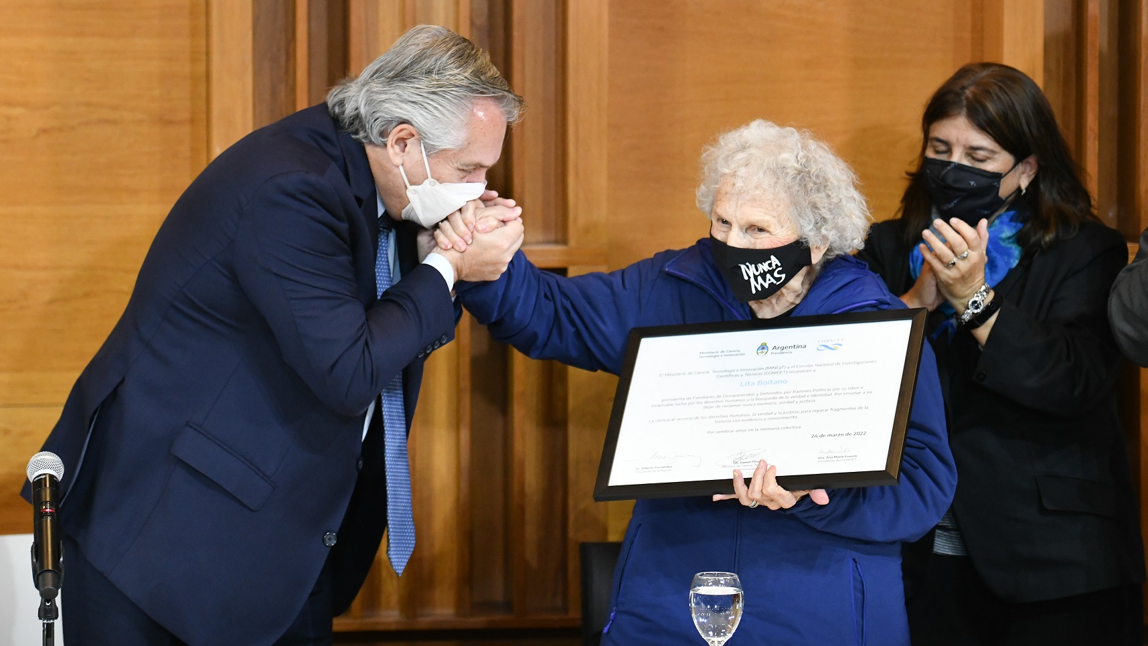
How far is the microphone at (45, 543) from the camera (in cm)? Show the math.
Opposite edges: (45, 450), (45, 635)
Physical size across the view ≈ 23.9 cm
Apparent size = 635 − 450 = 185 px
Focal length ≈ 3550 px
Depth = focal length × physical size ÷ apparent size = 3550 × 23.9 ÷ 185 = 458.6 cm
